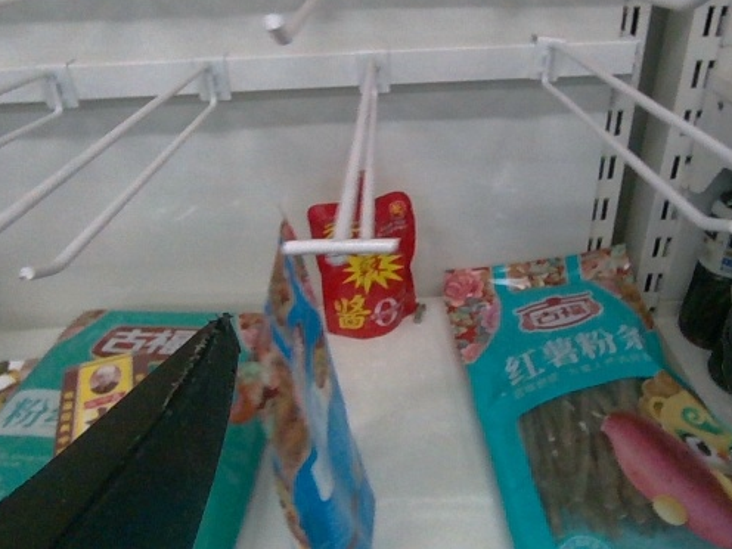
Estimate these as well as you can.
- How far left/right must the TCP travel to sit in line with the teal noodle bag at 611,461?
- Estimate: 5 inches to the right.
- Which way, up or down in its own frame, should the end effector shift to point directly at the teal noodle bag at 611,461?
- Move down.
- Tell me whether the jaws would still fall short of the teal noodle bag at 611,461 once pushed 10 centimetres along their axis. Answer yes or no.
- Yes
